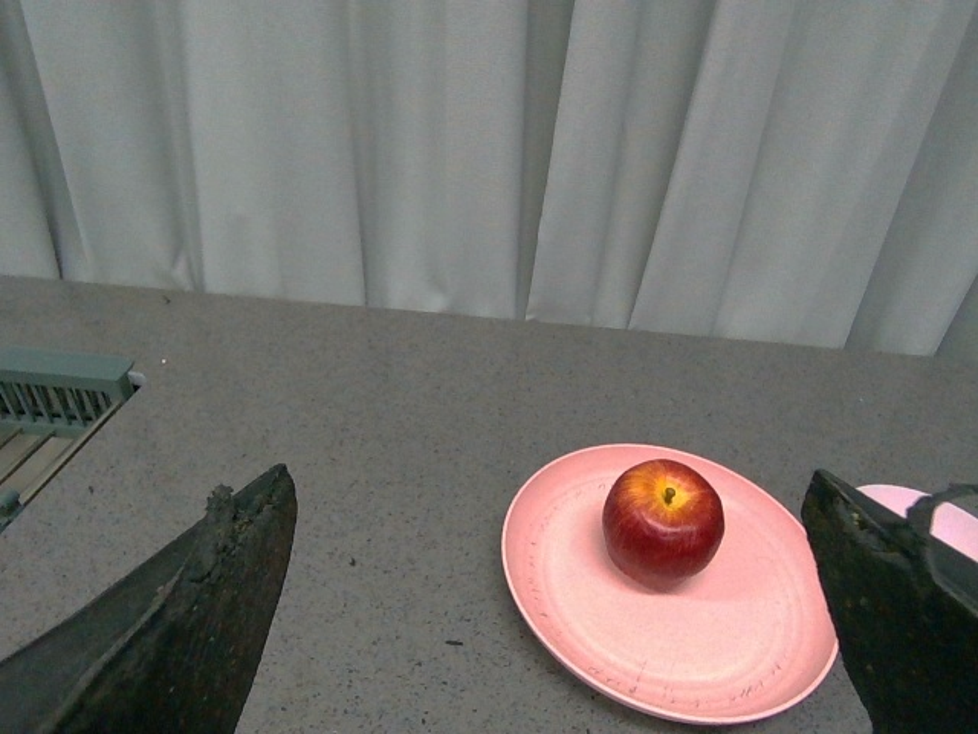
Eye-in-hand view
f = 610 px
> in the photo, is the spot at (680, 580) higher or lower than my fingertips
Lower
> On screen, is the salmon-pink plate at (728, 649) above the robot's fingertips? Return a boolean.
False
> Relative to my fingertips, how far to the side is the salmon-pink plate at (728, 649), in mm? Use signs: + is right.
+144
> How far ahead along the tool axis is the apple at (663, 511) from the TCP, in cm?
21.9
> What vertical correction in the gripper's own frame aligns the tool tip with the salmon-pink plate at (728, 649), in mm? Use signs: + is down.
+279
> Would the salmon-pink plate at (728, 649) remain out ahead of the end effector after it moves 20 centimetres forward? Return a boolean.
False
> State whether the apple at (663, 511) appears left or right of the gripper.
right
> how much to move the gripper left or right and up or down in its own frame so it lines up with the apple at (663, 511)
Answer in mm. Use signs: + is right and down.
[+104, +206]
